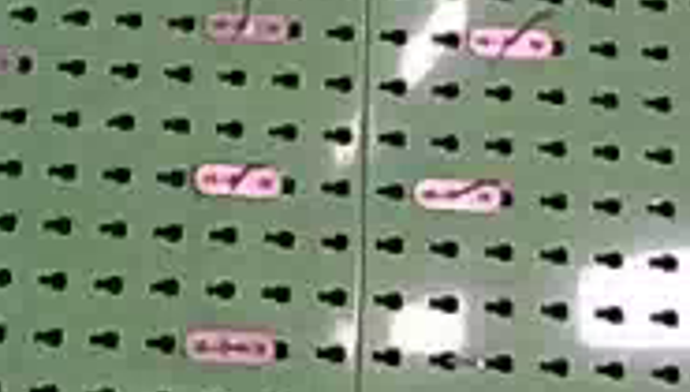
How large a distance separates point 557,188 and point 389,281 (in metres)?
0.180

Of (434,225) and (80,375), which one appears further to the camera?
(434,225)

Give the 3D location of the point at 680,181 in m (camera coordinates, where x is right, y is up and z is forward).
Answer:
(0.300, 0.012, 0.823)

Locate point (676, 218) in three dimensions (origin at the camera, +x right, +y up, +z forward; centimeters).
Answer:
(29.4, -2.2, 81.4)

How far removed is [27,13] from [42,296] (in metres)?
0.280

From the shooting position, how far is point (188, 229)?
28.10 inches

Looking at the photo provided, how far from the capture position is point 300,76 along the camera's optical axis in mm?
767

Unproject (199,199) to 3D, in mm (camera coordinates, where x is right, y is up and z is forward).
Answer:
(-133, -3, 722)

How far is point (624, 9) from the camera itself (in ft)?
2.777

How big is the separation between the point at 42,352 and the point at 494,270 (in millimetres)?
410

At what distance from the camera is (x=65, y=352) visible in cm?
66.9

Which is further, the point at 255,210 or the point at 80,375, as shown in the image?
the point at 255,210

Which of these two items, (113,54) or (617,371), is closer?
(113,54)

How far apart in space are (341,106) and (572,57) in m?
0.226

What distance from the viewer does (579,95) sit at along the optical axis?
81.9 centimetres

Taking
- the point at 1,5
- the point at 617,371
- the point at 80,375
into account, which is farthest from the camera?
the point at 617,371

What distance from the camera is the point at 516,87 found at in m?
0.807

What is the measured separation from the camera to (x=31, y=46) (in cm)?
71.6

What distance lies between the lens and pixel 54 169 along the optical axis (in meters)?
0.718

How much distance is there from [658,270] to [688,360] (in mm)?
85

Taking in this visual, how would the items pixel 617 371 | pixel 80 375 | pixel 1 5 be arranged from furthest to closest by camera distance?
pixel 617 371 → pixel 1 5 → pixel 80 375

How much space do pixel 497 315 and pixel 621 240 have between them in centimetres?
13.6

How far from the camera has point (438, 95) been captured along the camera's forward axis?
2.670 feet
